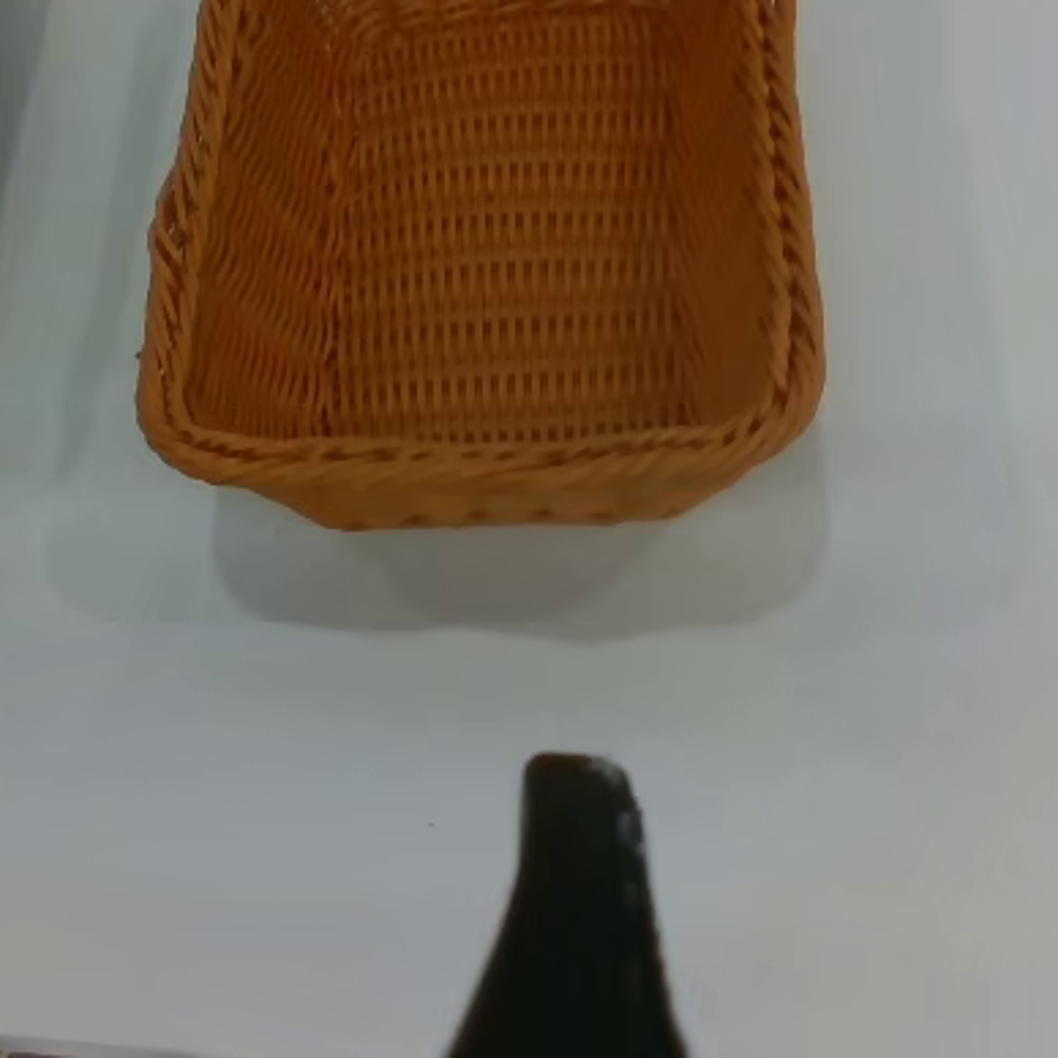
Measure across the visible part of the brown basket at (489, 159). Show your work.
Physical size ≈ 19.3 cm
Edge pixels: (178, 144), (803, 144)
Size in the image = 803 − 178 = 625 px
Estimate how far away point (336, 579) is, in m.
0.54
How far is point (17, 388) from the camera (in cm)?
60.3
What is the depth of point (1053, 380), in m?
0.54
